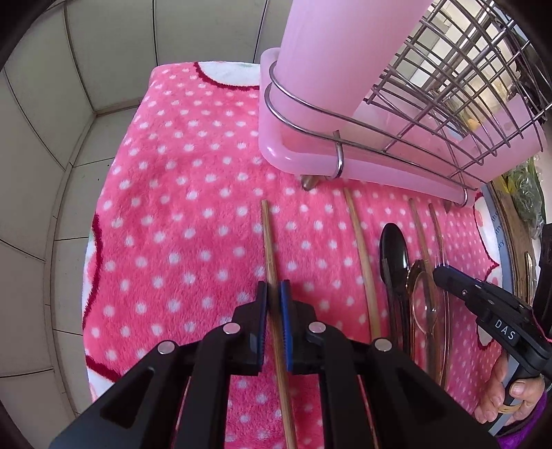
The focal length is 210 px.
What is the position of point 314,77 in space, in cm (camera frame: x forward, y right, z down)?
(8.4, 2.0, -7.9)

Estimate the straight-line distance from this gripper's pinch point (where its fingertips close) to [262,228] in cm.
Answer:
4.0

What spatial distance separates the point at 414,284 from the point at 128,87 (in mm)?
1105

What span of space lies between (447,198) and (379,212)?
0.088 metres

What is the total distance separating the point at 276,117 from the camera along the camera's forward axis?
120 millimetres

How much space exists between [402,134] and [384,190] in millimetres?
70

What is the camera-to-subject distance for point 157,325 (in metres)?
0.100

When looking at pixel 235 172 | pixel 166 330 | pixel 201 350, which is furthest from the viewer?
pixel 235 172

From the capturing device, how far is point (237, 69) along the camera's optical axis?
18.1cm

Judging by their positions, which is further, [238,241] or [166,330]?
[238,241]

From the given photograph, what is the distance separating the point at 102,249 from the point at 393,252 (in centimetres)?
20.3

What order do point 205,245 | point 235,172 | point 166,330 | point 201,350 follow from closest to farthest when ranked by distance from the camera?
point 201,350 → point 166,330 → point 205,245 → point 235,172

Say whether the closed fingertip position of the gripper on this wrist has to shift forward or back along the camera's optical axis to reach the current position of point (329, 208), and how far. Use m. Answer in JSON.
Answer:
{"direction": "forward", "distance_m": 0.023}

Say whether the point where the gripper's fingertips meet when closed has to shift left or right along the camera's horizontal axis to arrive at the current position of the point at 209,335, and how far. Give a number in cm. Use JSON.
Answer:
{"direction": "left", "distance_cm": 2.5}

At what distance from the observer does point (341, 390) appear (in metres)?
0.047

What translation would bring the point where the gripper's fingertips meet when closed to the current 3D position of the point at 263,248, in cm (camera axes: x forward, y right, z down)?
(0.2, -0.7, -2.6)

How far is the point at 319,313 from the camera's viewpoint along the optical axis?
0.127 m

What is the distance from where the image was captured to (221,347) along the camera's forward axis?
2.66 inches

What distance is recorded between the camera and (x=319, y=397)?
10.7 centimetres

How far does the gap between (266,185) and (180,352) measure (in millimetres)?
118

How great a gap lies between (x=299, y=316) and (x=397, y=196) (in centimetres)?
15.5

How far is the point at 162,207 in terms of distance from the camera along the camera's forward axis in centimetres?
12.6

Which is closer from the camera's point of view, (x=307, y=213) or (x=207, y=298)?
(x=207, y=298)

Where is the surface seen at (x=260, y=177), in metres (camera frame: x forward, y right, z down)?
(0.149, -0.010, -0.041)

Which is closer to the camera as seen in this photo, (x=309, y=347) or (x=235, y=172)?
(x=309, y=347)

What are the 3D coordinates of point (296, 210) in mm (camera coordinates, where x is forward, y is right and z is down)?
(148, 16, -16)

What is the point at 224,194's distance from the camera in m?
0.138
